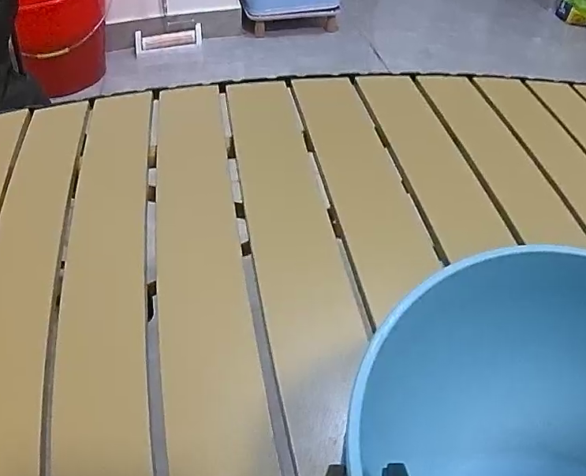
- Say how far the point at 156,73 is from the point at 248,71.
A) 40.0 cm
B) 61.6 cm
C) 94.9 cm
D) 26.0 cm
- D
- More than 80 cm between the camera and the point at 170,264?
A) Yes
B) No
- B
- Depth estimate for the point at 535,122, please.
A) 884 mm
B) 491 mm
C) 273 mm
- B
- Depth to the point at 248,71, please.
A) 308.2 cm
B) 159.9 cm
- B
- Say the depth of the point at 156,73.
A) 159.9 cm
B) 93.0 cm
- A
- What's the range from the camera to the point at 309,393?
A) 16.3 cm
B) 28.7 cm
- B
